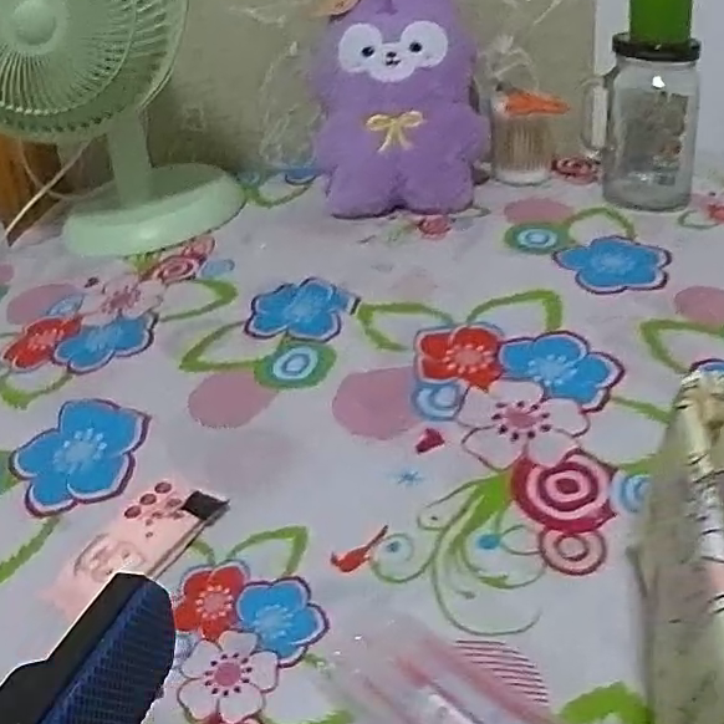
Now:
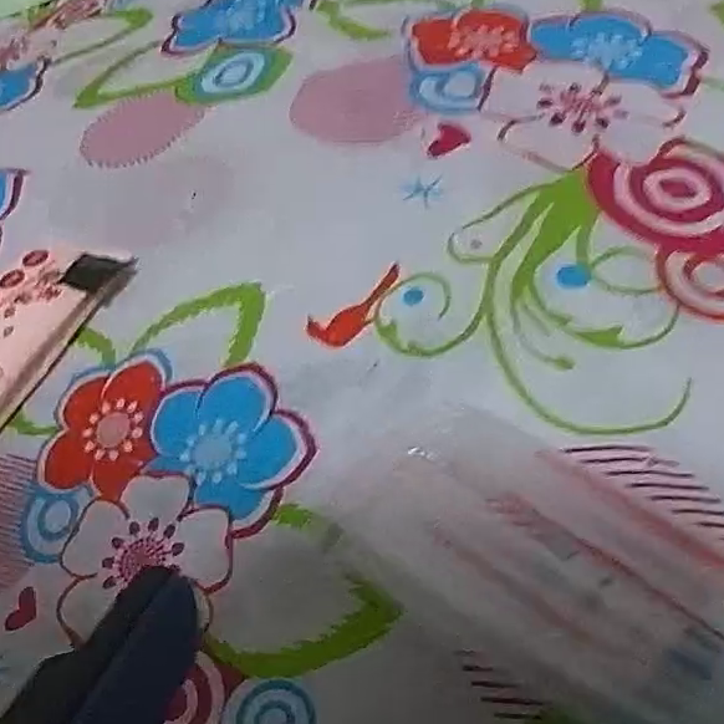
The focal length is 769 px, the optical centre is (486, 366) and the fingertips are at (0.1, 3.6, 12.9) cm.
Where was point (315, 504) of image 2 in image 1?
[324, 655]
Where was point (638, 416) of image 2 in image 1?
[506, 626]
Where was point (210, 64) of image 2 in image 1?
[279, 351]
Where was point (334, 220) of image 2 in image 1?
[352, 491]
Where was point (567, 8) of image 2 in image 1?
[534, 327]
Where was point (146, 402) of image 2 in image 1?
[234, 589]
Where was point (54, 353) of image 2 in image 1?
[177, 552]
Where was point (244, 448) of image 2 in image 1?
[289, 622]
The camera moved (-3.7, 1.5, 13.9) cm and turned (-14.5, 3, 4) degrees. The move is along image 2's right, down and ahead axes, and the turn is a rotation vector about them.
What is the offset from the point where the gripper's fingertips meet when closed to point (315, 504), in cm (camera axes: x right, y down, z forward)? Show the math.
In image 1: (324, 655)
Lens distortion: too large to triangulate
Estimated depth ≈ 15.1 cm
Right of the camera ≈ -3.5 cm
Down from the camera ≈ 2.8 cm
Offset = (right, down, depth) − fingertips = (-3.5, 2.8, 15.1) − (0.1, 3.6, 12.9) = (-3.6, -0.8, 2.2) cm
Between the fingers? no
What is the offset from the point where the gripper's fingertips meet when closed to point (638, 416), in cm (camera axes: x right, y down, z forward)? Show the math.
In image 1: (506, 626)
Lens distortion: small
With the camera's turn undone = (506, 626) rotated by (14.5, -3, -4) degrees = (476, 422)
Shift in x = 476 − 638 = -162 px
Pixels from centre = 476 − 486 = -10 px
Depth = (focal length × move right − pixels from centre × move ahead) ÷ shift = (769 × (-3.7) − (-10) × 13.9) ÷ (-162) = (-2845.3 − (-139)) ÷ (-162) = -2706.3 ÷ (-162) = 16.7 cm
Right of the camera = (x − centre x) × depth ÷ focal length = (638 − 486) × 16.7 ÷ 769 = 3.3 cm
Down from the camera = (y − centre y) × depth ÷ focal length = (416 − 366) × 16.7 ÷ 769 = 1.1 cm
Offset = (right, down, depth) − fingertips = (3.3, 1.1, 16.7) − (0.1, 3.6, 12.9) = (3.2, -2.5, 3.8) cm
Between the fingers? no
